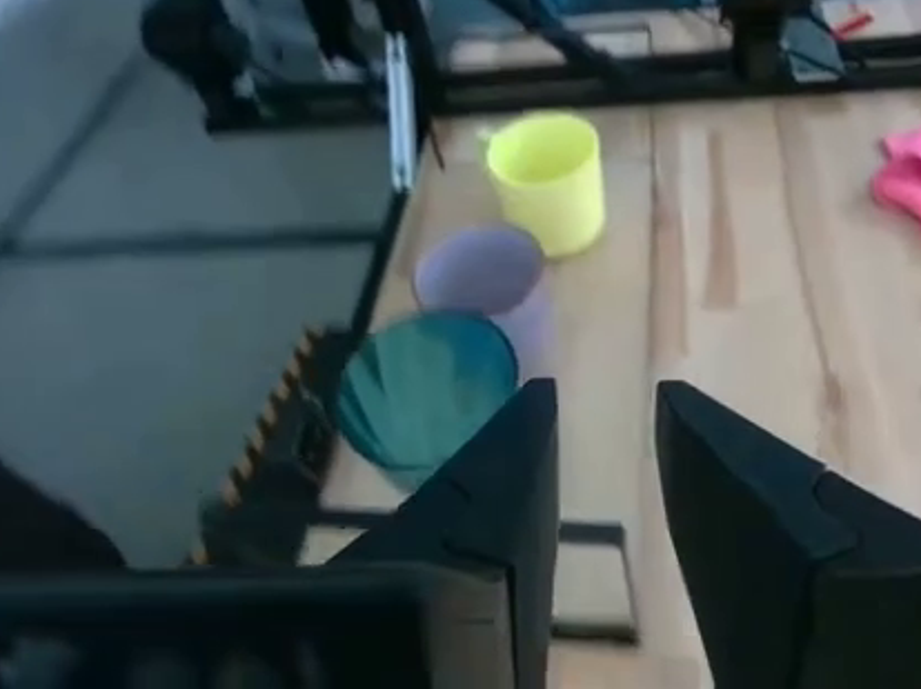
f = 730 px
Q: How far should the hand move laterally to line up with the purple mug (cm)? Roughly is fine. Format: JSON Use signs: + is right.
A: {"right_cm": -6}
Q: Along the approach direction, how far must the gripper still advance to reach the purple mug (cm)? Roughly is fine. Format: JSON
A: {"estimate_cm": 37}
